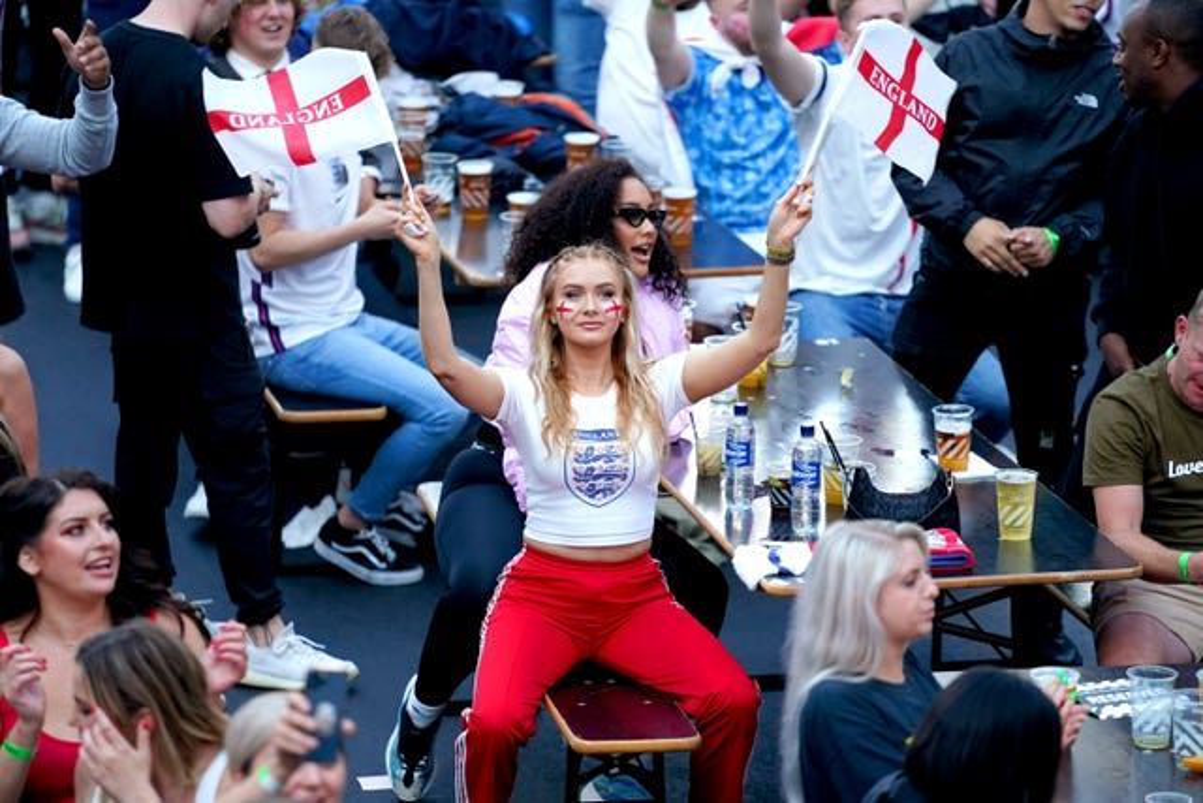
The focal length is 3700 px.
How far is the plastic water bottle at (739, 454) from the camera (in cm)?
1001.3
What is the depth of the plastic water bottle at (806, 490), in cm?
977.0
